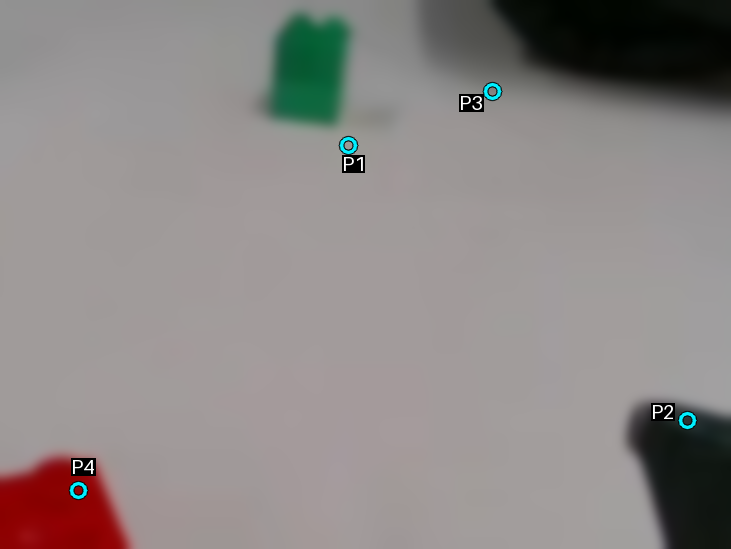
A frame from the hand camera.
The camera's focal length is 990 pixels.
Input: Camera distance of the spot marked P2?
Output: Approximately 9.4cm.
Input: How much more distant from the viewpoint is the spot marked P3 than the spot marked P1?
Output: The spot marked P3 is farther by 9.8cm.
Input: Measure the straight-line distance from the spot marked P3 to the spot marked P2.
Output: About 45.5cm apart.
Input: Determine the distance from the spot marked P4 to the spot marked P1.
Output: Best guess: 29.7cm.
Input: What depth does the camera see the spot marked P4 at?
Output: It's about 15.7cm away.
